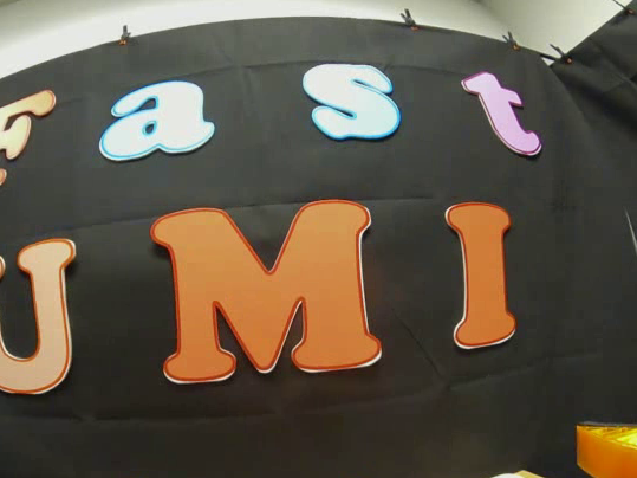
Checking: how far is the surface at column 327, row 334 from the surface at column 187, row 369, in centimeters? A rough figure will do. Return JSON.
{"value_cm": 24}

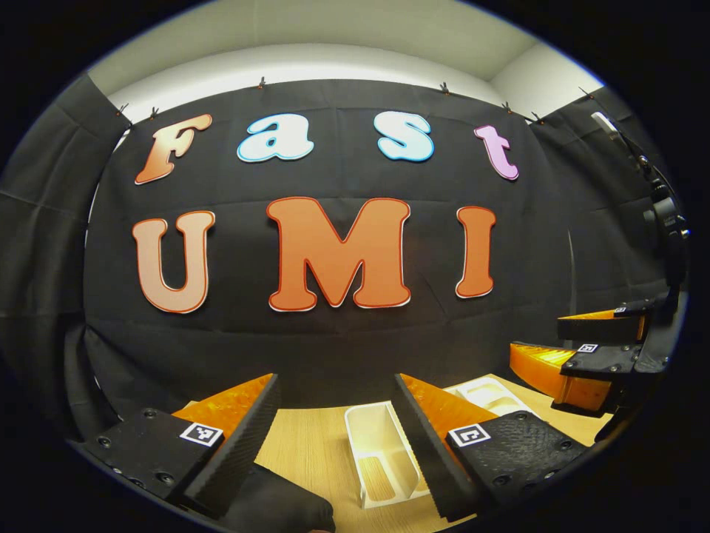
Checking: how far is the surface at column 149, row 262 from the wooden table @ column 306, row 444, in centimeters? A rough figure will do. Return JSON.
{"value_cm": 72}

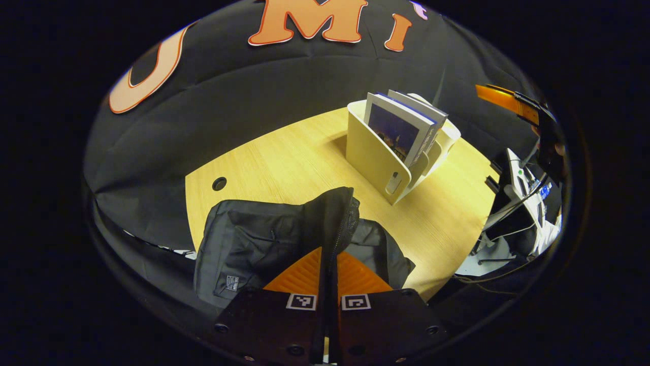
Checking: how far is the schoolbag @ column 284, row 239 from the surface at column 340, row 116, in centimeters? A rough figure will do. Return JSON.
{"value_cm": 57}

